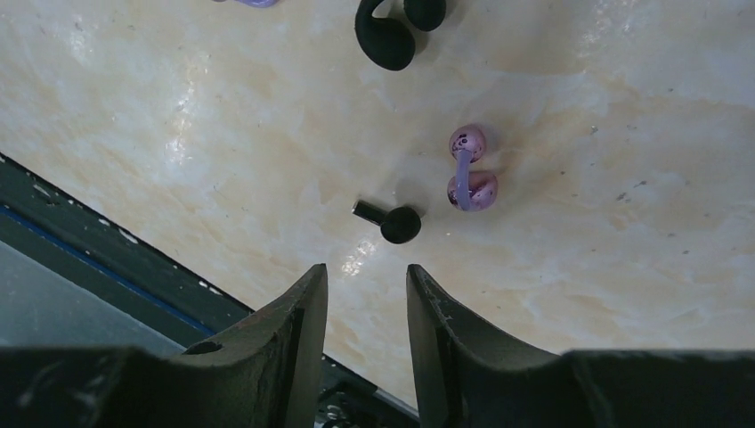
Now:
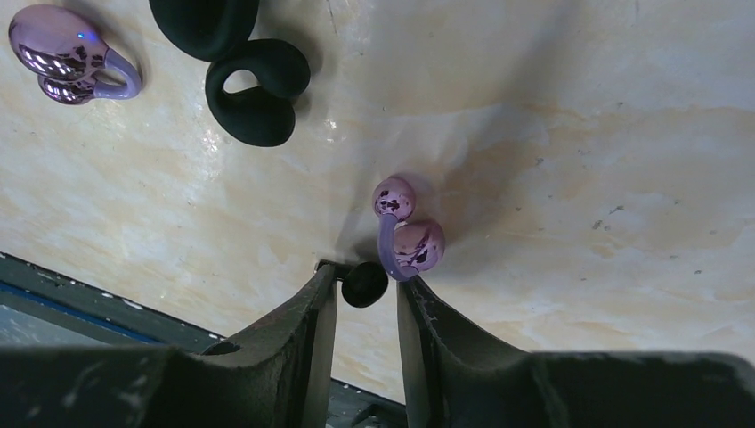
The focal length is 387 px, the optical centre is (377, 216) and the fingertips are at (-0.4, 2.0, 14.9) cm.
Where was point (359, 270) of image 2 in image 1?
[395, 213]
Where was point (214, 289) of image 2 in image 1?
[234, 226]
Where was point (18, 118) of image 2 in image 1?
[125, 8]
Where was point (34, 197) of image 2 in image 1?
[86, 95]
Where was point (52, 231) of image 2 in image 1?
[83, 137]
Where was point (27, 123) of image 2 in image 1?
[131, 15]
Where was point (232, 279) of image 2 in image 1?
[261, 216]
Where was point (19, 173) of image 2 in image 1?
[86, 66]
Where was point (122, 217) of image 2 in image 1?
[175, 131]
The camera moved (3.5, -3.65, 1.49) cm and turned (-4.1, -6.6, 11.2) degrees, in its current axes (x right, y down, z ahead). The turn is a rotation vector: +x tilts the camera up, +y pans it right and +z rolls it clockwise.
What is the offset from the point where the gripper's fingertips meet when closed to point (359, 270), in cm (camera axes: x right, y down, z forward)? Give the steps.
Same point in image 1: (395, 213)
Lens distortion: small
With the camera's turn undone = (395, 213) rotated by (4.1, 6.6, -11.2) degrees = (436, 177)
Parallax in y = 177 − 270 = -93 px
Pixels from centre = 177 − 216 = -39 px
Depth = (focal length × move down − pixels from centre × move ahead) ÷ parallax = (387 × (-3.65) − (-39) × 1.49) ÷ (-93) = (-1412.55 − (-58.11)) ÷ (-93) = -1354.44 ÷ (-93) = 14.6 cm
Right of the camera = (x − centre x) × depth ÷ focal length = (359 − 377) × 14.6 ÷ 387 = -0.7 cm
Down from the camera = (y − centre y) × depth ÷ focal length = (270 − 216) × 14.6 ÷ 387 = 2.0 cm
From the fingertips = (right, down, depth) − fingertips = (-0.7, 2.0, 14.6) − (-0.4, 2.0, 14.9) = (-0.3, 0.0, -0.3) cm
If I closed now, would that point be between the fingertips? yes
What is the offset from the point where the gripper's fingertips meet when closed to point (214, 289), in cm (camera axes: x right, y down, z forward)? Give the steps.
Same point in image 1: (234, 226)
Lens distortion: small
With the camera's turn undone = (234, 226) rotated by (4.1, 6.6, -11.2) degrees = (285, 221)
Parallax in x = 285 − 214 = 71 px
Pixels from centre = 285 − 377 = -92 px
Depth = (focal length × move right − pixels from centre × move ahead) ÷ parallax = (387 × 3.5 − (-92) × 1.49) ÷ 71 = (1354.5 − (-137.08)) ÷ 71 = 1491.58 ÷ 71 = 21.0 cm
Right of the camera ≈ -9.0 cm
Down from the camera ≈ 4.0 cm
From the fingertips = (right, down, depth) − fingertips = (-9.0, 4.0, 21.0) − (-0.4, 2.0, 14.9) = (-8.6, 2.0, 6.1) cm
If I closed now, would that point be between the fingertips? no
